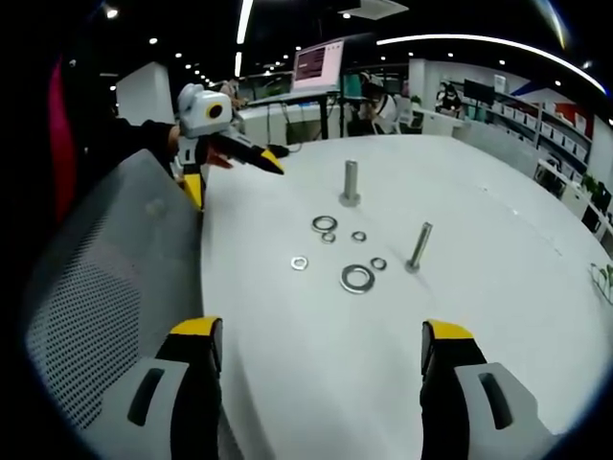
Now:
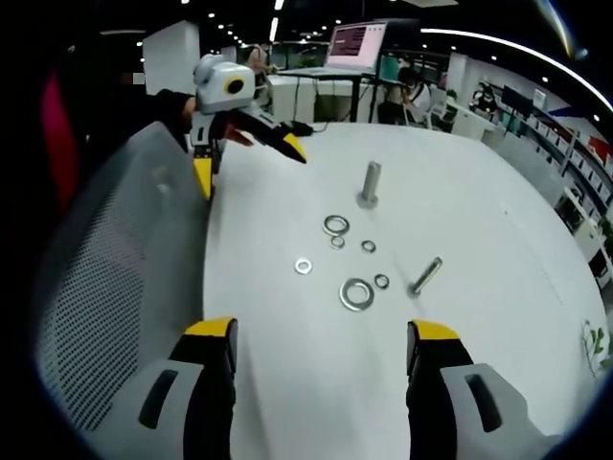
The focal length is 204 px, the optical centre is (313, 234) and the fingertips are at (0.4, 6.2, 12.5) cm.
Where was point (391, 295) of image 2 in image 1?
[390, 274]
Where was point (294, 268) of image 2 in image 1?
[290, 266]
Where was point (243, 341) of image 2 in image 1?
[233, 340]
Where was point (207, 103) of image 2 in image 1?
[191, 128]
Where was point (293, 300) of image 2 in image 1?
[294, 294]
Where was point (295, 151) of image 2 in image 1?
[273, 165]
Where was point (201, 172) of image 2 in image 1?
[192, 185]
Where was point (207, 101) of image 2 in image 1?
[191, 125]
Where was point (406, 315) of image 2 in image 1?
[410, 291]
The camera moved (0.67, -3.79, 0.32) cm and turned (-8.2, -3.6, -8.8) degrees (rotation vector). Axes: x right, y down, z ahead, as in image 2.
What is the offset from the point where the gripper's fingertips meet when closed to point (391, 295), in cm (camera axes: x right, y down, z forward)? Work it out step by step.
In image 1: (390, 274)
Lens distortion: small
With the camera's turn undone = (390, 274) rotated by (8.2, 3.6, 8.8) degrees = (398, 257)
Shift in y = 257 - 295 = -38 px
Pixels from centre = 257 - 234 = 23 px
Depth = (focal length × move down - pixels from centre × move ahead) / shift = (204 × (-3.79) - 23 × 0.32) / (-38) = (-773.16 - 7.36) / (-38) = -780.52 / (-38) = 20.5 cm
Right of the camera ≈ 8.5 cm
Down from the camera ≈ 6.7 cm
From the fingertips = (right, down, depth) - fingertips = (8.5, 6.7, 20.5) - (0.4, 6.2, 12.5) = (8.1, 0.5, 8.0) cm
Would the fingertips close on that exact spot? no
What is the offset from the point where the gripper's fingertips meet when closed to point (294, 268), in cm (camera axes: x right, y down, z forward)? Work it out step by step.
In image 1: (290, 266)
Lens distortion: small
With the camera's turn undone = (290, 266) rotated by (8.2, 3.6, 8.8) degrees = (301, 234)
Shift in y = 234 - 268 = -34 px
Pixels from centre = 234 - 234 = 0 px
Depth = (focal length × move down - pixels from centre × move ahead) / shift = (204 × (-3.79) - 0 × 0.32) / (-34) = (-773.16 - 0) / (-34) = -773.16 / (-34) = 22.7 cm
Right of the camera = (x - centre x) × depth / focal length = (294 - 313) × 22.7 / 204 = -2.1 cm
Down from the camera = (y - centre y) × depth / focal length = (268 - 234) × 22.7 / 204 = 3.8 cm
From the fingertips = (right, down, depth) - fingertips = (-2.1, 3.8, 22.7) - (0.4, 6.2, 12.5) = (-2.5, -2.4, 10.2) cm
Would the fingertips close on that exact spot? no
